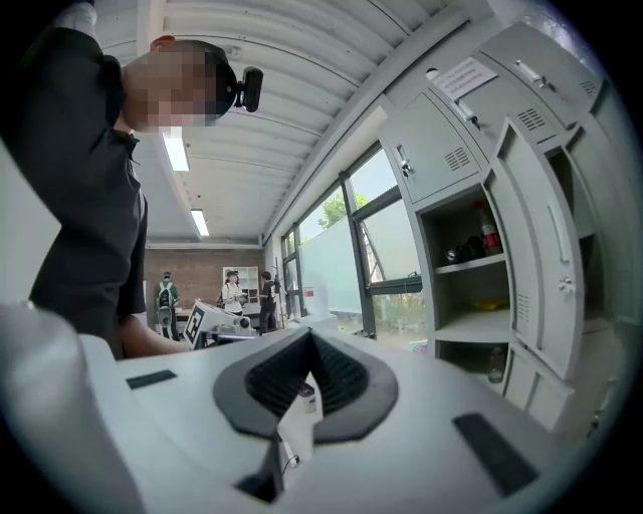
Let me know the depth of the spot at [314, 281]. 152.0 centimetres.
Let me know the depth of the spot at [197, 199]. 234.0 centimetres.
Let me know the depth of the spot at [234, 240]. 415.3 centimetres.
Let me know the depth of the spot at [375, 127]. 131.5 centimetres.
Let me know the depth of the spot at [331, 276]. 230.3 centimetres.
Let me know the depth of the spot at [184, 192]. 201.8 centimetres.
